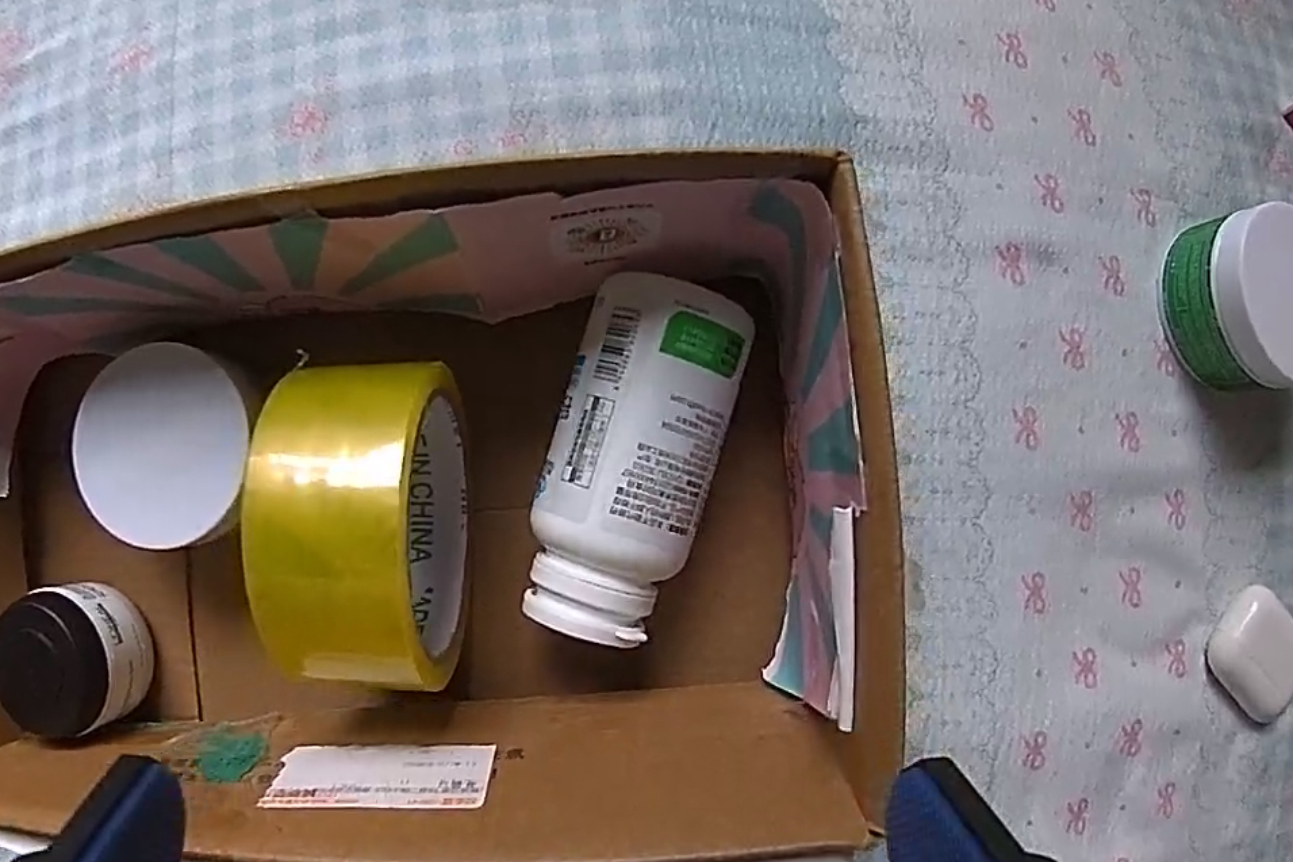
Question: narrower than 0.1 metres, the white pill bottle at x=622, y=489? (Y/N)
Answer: Y

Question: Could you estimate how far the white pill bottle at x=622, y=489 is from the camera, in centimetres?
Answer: 23.4 centimetres

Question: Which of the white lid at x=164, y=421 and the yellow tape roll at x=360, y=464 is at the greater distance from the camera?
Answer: The white lid

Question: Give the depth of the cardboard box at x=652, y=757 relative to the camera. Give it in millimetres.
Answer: 229 millimetres

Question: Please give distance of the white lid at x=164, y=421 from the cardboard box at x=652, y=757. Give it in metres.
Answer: 0.189 metres

